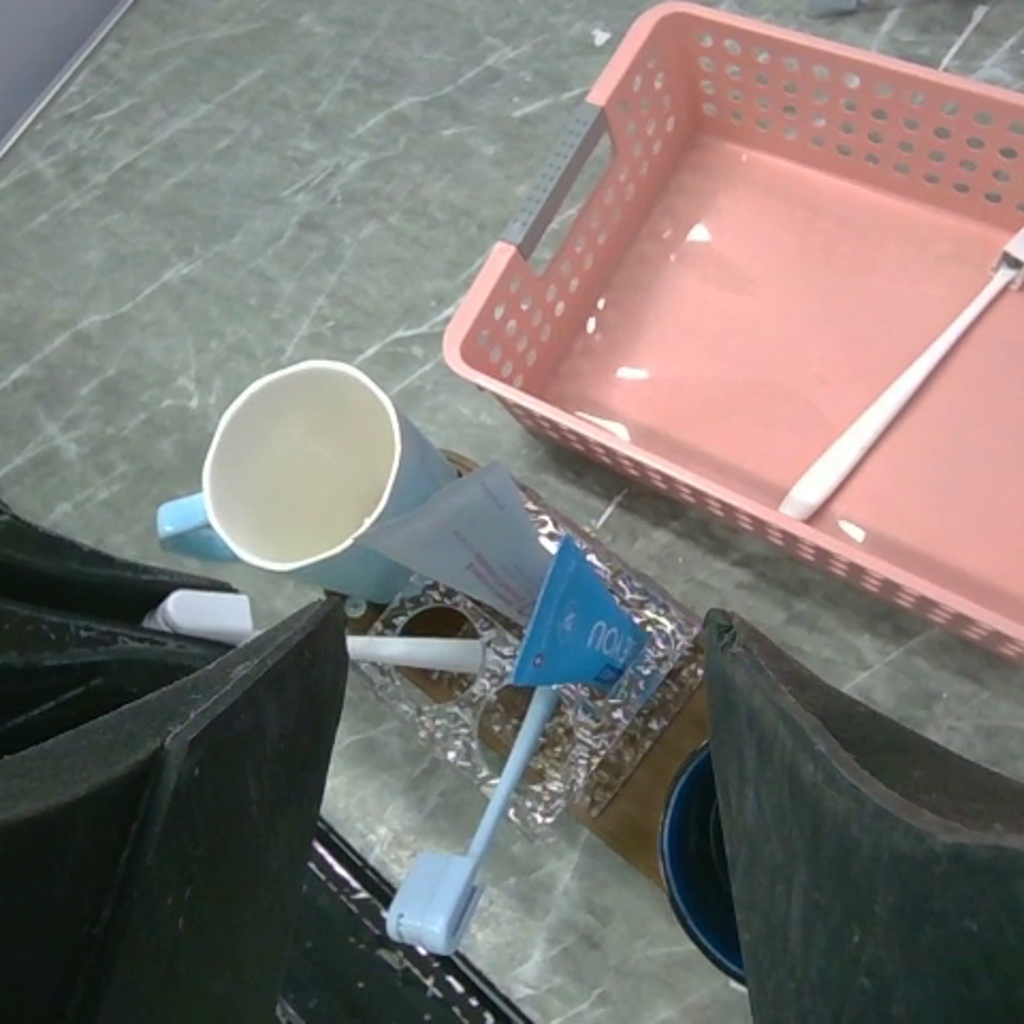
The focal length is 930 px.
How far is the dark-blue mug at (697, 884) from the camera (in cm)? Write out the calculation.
Real size ~ 5.8 cm
Edge pixels: (680, 770), (708, 958)
Size in the image = sqrt((708 - 680)**2 + (958 - 770)**2) = 190 px
Depth = focal length * real size / size in the image = 930 * 5.8 / 190 = 28.4 cm
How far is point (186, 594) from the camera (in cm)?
27.6
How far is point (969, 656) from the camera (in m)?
0.402
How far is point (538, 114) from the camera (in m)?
0.538
